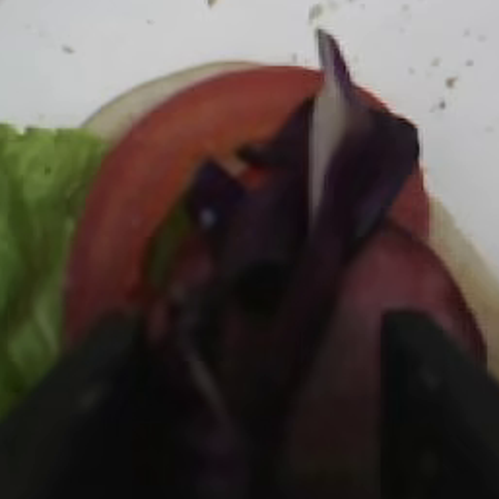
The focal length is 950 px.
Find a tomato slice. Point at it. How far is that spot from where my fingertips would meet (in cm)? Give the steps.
Where the fingertips would meet: at (266, 380), depth: about 12.1 cm
Tomato slice: at (224, 113), depth: about 14.9 cm
Forward = object depth - fingertip depth = 14.9 - 12.1 = 2.8 cm
Right of the fingertips: about -0.6 cm
Down from the fingertips: about -3.5 cm
Total distance = sqrt(forward^2 + right^2 + down^2) = sqrt(2.8^2 + (-0.6)^2 + (-3.5)^2) = 4.5 cm
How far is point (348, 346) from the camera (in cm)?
13.3
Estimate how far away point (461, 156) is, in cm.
17.2
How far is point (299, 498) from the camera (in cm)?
12.7
